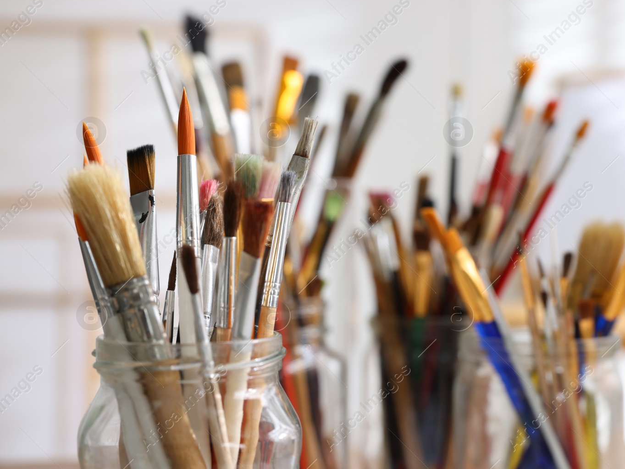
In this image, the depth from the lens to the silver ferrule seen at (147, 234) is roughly 36.5cm.
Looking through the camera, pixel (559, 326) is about 46.6cm away.
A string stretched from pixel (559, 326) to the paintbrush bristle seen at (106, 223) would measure 23.8cm.
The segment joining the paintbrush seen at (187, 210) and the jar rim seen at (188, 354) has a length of 5.6cm.
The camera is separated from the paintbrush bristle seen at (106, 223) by 33.6cm.
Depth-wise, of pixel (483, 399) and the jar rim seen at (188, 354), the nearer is the jar rim seen at (188, 354).
